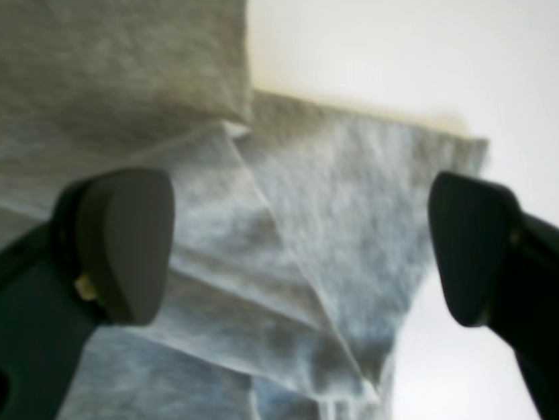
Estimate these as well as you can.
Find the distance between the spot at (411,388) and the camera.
18.1 cm from the camera.
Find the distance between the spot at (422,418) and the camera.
18.3 cm from the camera.
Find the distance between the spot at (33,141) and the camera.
15.8 cm from the camera.
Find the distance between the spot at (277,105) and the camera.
16.8 cm from the camera.
